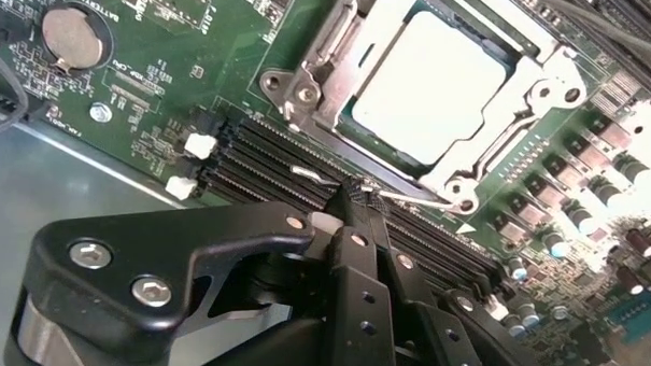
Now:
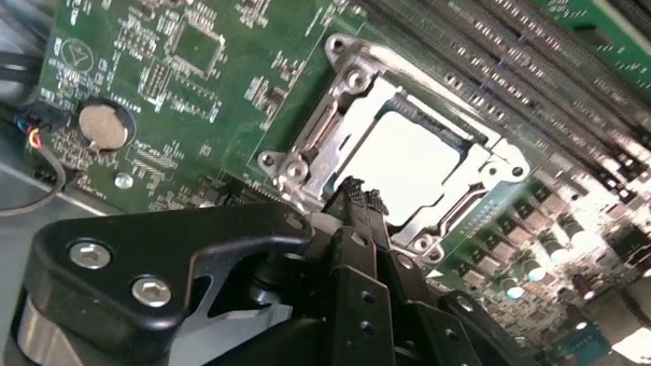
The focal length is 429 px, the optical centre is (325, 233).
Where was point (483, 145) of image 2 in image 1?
[534, 59]
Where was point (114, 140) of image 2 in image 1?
[86, 56]
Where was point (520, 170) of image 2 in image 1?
[576, 93]
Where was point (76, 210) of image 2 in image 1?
[45, 149]
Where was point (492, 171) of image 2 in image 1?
[543, 93]
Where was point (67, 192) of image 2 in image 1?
[31, 123]
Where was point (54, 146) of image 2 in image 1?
[16, 68]
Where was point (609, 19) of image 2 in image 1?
out of view
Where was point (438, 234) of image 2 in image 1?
[473, 176]
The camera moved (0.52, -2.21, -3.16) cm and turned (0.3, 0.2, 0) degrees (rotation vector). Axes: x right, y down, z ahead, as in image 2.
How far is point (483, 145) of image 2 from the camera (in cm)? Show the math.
Match in image 1: (534, 59)
Lens distortion: small
With the camera's turn undone = (534, 59) rotated by (-0.3, -0.2, 0) degrees = (532, 62)
Parallax in y = 62 − 145 = -83 px
Pixels from centre = 62 − 233 = -171 px
Depth = (focal length × move down − pixels from centre × move ahead) ÷ parallax = (429 × (-2.21) − (-171) × (-3.16)) ÷ (-83) = (-948.09 − 540.36) ÷ (-83) = -1488.45 ÷ (-83) = 17.9 cm
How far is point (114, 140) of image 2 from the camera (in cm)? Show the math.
Match in image 1: (86, 56)
Lens distortion: small
With the camera's turn undone = (86, 56) rotated by (-0.3, -0.2, 0) degrees = (85, 58)
Parallax in y = 58 − 140 = -82 px
Pixels from centre = 58 − 233 = -175 px
Depth = (focal length × move down − pixels from centre × move ahead) ÷ parallax = (429 × (-2.21) − (-175) × (-3.16)) ÷ (-82) = (-948.09 − 553) ÷ (-82) = -1501.09 ÷ (-82) = 18.3 cm
